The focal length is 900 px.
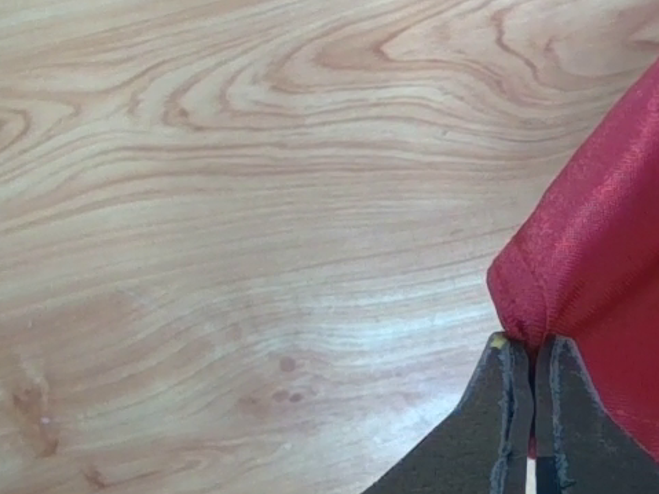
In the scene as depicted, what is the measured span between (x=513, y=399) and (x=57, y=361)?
251 millimetres

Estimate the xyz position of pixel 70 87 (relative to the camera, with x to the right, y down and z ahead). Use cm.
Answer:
(-8.6, -5.5, 33.6)

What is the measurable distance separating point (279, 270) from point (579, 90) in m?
0.117

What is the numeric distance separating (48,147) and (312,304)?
10.8cm

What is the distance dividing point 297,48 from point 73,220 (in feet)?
0.321

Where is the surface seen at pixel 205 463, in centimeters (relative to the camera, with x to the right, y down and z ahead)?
(-4.0, 7.3, 31.9)

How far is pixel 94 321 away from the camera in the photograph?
332 mm

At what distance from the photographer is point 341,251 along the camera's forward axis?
1.006 feet

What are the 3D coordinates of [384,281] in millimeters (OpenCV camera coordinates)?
(19, 11, 302)

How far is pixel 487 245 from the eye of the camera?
0.957 feet

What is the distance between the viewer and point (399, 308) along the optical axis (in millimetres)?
300

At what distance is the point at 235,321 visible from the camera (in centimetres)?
31.7

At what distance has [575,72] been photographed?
0.931 ft

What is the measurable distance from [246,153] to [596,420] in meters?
0.229

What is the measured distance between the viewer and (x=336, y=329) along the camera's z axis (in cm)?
30.7

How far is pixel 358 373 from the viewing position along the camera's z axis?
304 millimetres

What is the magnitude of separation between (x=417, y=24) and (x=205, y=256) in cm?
10.6

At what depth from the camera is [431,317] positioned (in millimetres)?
297
